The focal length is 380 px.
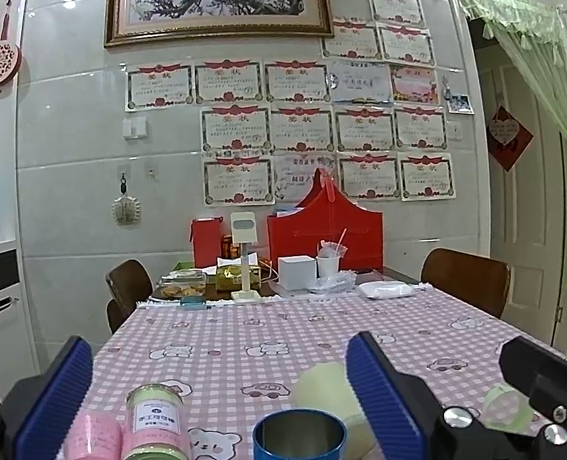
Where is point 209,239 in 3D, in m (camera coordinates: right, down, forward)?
(-0.260, 0.032, 1.336)

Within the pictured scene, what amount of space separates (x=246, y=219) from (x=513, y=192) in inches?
82.51

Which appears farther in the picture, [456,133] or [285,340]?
[456,133]

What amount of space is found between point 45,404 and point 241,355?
59.8 centimetres

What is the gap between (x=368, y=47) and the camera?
153.5 cm

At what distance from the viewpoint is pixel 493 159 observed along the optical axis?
93.04 inches

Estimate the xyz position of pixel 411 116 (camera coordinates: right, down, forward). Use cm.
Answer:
(57.6, -49.4, 158.3)

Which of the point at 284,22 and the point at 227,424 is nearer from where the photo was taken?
the point at 227,424

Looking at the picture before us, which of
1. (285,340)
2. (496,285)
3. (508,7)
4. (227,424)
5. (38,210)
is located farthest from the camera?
(508,7)

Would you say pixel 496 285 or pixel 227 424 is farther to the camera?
pixel 496 285

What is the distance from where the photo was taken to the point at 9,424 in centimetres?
6.3

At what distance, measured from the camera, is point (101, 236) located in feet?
4.71

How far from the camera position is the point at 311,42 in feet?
4.92

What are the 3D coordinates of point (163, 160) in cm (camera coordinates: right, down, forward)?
(-47.0, -27.8, 145.1)

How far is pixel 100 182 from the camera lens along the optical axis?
142.0 cm

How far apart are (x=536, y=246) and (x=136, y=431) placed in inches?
101.50

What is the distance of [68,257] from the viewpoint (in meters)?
1.42

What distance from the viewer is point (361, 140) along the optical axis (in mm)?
1558

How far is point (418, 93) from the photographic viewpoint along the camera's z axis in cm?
158.2

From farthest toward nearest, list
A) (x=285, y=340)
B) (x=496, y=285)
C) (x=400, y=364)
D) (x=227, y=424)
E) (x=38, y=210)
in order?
(x=38, y=210) > (x=496, y=285) > (x=285, y=340) > (x=400, y=364) > (x=227, y=424)

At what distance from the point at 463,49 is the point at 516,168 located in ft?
3.33

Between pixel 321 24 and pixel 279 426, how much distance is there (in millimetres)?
1602

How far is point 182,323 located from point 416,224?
1.16 meters
